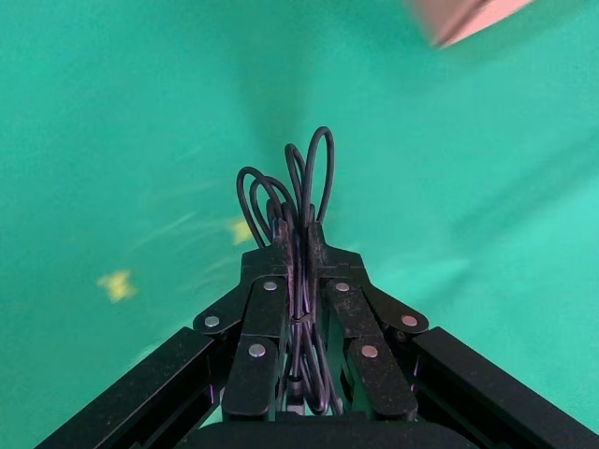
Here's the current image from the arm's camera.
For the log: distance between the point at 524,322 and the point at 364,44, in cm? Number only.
19.8
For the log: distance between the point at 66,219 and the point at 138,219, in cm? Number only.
3.5
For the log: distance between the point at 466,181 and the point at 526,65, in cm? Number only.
10.3
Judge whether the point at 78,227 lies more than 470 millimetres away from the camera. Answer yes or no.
no
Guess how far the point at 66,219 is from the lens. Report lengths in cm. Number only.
19.7
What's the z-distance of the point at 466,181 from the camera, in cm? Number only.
26.4
